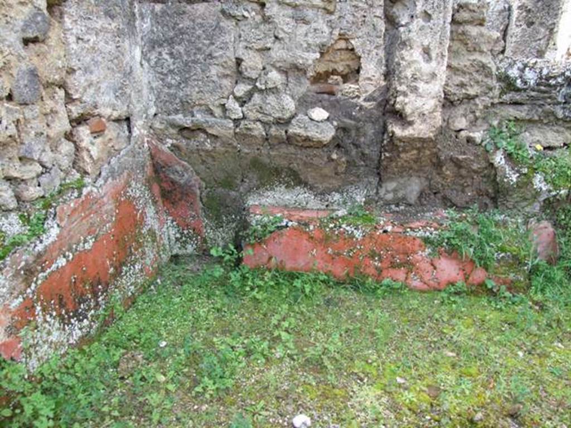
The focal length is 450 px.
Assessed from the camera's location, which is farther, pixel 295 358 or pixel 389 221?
pixel 389 221

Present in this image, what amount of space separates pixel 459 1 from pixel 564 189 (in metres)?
1.20

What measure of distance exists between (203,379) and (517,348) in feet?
4.69

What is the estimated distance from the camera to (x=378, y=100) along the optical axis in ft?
8.38

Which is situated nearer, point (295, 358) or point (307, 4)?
point (295, 358)

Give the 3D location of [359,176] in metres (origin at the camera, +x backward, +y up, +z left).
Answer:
(-2.69, 0.22, -0.44)

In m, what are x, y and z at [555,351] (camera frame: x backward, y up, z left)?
(-2.07, -0.63, -1.24)

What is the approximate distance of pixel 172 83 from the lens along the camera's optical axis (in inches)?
101

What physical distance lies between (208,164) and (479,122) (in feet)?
5.26

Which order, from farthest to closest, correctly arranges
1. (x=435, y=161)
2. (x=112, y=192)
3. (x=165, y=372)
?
1. (x=435, y=161)
2. (x=112, y=192)
3. (x=165, y=372)

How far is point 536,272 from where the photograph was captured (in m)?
2.51

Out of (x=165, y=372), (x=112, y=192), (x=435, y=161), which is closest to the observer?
(x=165, y=372)

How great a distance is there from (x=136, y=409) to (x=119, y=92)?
1517mm

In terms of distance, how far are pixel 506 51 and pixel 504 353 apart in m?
1.70

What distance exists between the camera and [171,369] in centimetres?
190

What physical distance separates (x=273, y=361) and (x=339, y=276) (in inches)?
28.9

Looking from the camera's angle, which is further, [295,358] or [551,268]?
[551,268]

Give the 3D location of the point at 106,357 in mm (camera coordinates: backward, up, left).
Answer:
(-1927, -612, 762)

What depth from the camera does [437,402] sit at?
1777 mm

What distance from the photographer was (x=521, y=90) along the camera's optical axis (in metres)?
2.56

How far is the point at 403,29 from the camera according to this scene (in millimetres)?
2393

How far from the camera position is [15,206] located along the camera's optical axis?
1.73m

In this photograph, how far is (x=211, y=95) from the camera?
256 centimetres
